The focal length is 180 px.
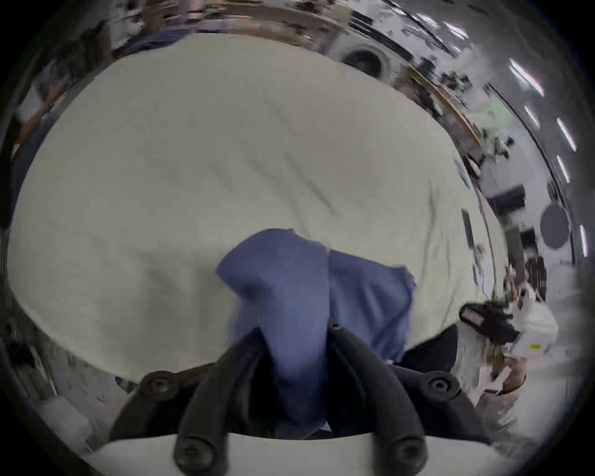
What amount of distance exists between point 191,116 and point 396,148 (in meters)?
0.528

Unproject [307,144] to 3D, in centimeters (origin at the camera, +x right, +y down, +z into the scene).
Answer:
(1.9, -18.0, 30.7)

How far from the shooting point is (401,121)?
0.521m

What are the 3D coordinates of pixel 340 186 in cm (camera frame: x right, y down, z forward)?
(7.9, -9.6, 30.8)

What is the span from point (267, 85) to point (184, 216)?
37.1 centimetres

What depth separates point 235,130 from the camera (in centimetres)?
26.0

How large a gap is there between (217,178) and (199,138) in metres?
0.093

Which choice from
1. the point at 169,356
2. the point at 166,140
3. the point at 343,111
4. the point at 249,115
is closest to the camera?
the point at 169,356

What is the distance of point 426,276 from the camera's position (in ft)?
1.142

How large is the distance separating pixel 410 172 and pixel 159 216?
1.904ft

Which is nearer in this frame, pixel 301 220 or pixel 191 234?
pixel 191 234

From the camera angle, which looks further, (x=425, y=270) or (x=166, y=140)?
(x=425, y=270)

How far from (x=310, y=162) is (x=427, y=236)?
13.72 inches

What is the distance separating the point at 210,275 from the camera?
20.1 centimetres

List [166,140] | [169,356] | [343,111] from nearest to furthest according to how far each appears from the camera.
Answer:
[169,356], [166,140], [343,111]

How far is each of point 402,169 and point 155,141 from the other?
1.847 ft

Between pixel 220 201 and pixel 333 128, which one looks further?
pixel 333 128

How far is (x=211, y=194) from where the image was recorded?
22.4cm

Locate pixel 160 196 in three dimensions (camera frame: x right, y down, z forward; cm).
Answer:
(-19.2, -5.8, 19.5)

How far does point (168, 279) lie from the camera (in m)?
0.179

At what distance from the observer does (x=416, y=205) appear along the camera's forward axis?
0.389 meters

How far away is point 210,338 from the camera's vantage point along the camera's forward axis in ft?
0.597

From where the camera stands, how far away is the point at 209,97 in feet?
0.844
